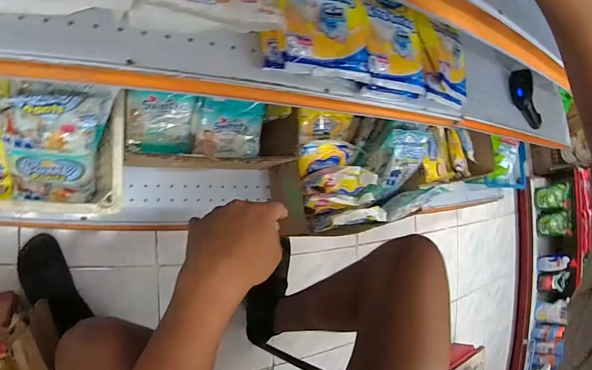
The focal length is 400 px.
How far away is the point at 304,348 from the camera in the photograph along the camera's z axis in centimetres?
102.8

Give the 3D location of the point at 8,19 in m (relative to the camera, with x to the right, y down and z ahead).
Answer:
(-0.259, -0.149, 0.270)

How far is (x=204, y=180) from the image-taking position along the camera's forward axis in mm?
721

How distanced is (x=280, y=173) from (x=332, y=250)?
1.417 ft

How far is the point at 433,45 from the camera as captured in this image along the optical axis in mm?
564

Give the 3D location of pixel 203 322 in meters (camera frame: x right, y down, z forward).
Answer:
(-0.063, 0.102, 0.274)

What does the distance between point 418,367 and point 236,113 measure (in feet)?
1.640

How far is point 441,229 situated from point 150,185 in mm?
1179

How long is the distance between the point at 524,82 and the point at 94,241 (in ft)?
4.457

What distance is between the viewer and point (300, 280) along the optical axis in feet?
3.263

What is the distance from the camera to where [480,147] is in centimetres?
114.2

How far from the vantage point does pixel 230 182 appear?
29.64 inches

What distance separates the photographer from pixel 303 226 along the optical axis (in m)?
0.725

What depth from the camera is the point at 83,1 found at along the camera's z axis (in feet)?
0.942

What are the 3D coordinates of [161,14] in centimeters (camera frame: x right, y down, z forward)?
(-12.8, -16.7, 34.7)

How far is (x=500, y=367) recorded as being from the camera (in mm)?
1854
